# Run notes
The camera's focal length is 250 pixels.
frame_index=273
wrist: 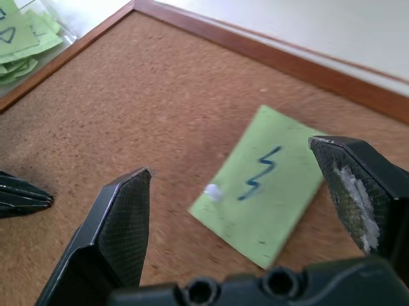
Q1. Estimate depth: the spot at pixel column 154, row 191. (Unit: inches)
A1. 6.3 inches

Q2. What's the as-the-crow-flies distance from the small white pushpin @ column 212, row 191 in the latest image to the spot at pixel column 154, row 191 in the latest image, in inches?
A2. 1.5 inches

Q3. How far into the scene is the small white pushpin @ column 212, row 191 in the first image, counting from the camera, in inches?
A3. 6.0 inches

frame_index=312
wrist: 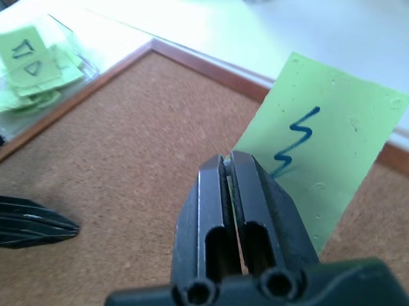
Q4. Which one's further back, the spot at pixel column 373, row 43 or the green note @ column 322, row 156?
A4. the spot at pixel column 373, row 43

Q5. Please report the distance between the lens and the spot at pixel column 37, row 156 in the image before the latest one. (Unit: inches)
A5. 7.7 inches

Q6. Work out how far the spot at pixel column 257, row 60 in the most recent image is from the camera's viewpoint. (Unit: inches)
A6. 10.9 inches

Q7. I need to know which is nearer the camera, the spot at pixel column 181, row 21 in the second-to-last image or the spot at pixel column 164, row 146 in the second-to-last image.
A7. the spot at pixel column 164, row 146 in the second-to-last image

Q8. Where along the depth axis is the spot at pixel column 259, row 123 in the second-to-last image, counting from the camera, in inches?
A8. 6.7 inches

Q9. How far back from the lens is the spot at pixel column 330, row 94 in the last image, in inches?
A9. 4.3 inches

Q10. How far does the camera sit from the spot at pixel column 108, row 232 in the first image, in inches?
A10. 2.7 inches

